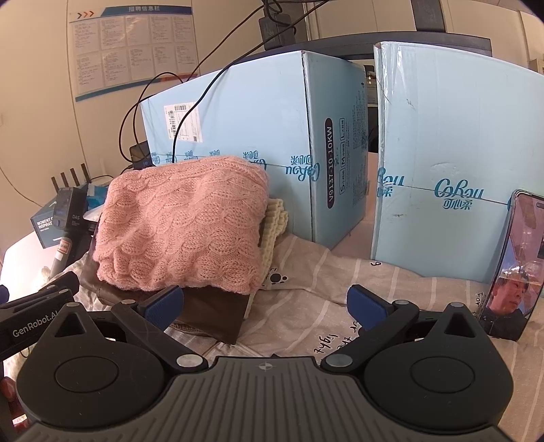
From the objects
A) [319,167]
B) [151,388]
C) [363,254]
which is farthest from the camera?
[363,254]

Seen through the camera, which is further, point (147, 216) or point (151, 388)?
point (147, 216)

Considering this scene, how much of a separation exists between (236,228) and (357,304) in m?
0.14

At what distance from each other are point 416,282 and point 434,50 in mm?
237

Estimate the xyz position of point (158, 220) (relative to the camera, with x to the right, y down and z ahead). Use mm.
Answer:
(-109, -6, 249)

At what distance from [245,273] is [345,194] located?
0.22 metres

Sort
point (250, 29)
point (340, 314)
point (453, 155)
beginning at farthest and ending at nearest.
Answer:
point (250, 29), point (340, 314), point (453, 155)

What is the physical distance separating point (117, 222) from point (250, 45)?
9.682 feet

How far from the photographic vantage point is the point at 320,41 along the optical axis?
271 millimetres

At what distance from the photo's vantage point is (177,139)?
18.46 inches

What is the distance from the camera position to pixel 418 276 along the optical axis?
0.24m

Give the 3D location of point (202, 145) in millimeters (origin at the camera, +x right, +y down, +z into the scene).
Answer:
(-105, -141, 419)

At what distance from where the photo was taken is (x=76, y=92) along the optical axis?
1.27 metres

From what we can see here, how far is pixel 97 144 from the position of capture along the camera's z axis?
1535 millimetres

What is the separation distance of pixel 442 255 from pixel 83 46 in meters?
2.25

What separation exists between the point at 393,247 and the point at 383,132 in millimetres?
126

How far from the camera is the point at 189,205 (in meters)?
0.24

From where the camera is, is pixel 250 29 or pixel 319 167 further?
pixel 250 29

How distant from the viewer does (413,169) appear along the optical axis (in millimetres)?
209

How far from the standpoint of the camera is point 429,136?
18.6cm

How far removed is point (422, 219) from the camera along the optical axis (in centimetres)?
22.5

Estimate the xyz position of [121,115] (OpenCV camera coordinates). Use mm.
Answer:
(-1103, -863, 1620)

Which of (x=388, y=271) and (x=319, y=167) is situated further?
(x=319, y=167)
